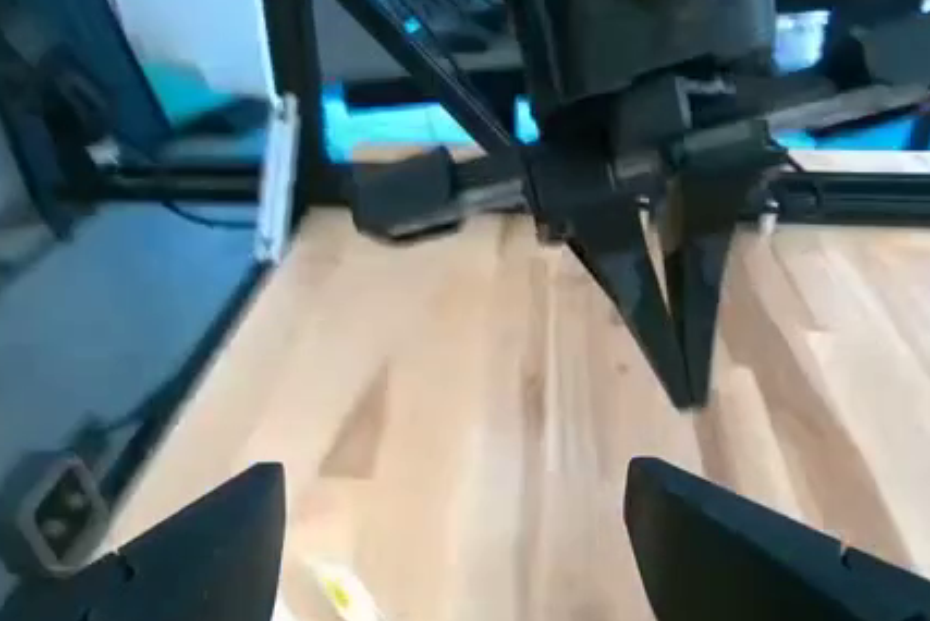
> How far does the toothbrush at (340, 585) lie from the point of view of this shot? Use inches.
13.2 inches
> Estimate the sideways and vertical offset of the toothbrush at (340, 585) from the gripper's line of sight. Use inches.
left 1.6 inches, then down 6.3 inches
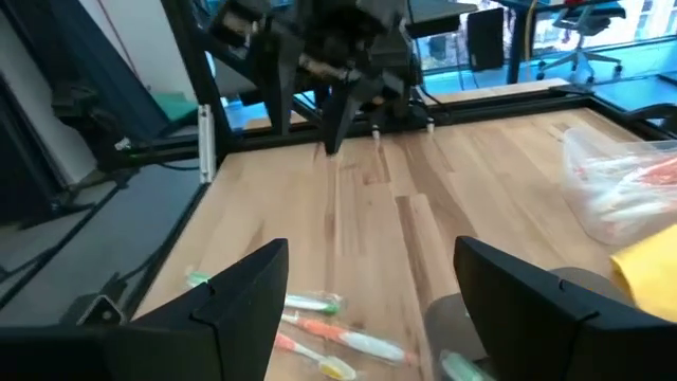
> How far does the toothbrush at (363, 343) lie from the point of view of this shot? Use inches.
12.3 inches
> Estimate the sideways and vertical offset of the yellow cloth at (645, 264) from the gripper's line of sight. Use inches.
right 10.3 inches, then down 4.5 inches
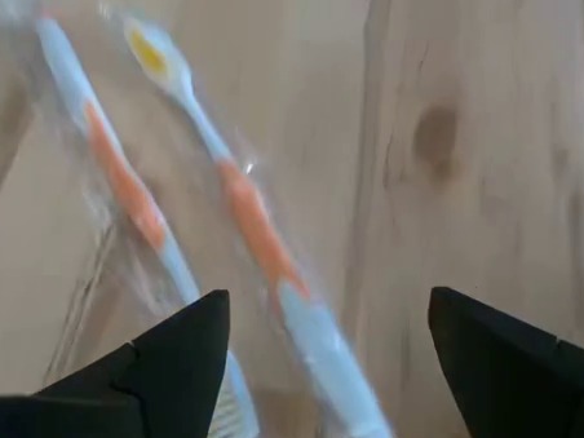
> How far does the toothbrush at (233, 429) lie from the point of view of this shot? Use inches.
4.9 inches
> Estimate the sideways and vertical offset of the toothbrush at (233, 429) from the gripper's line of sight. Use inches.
left 1.2 inches, then down 1.7 inches
